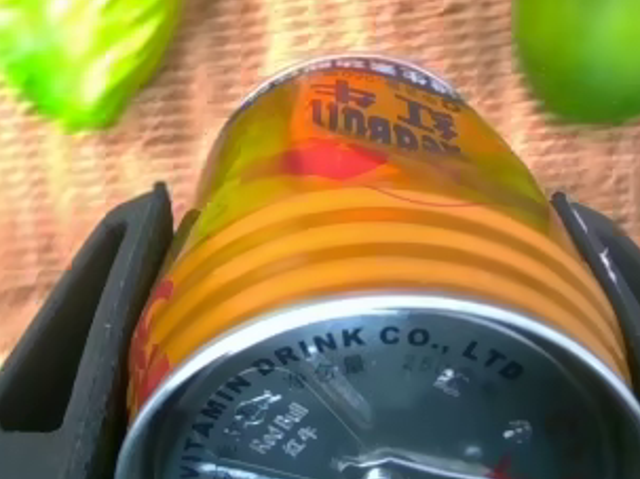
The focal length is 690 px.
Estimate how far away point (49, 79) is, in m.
0.21
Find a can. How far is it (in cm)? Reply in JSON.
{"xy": [389, 463], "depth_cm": 8.3}
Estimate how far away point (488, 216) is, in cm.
8.9
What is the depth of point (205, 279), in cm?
8.7
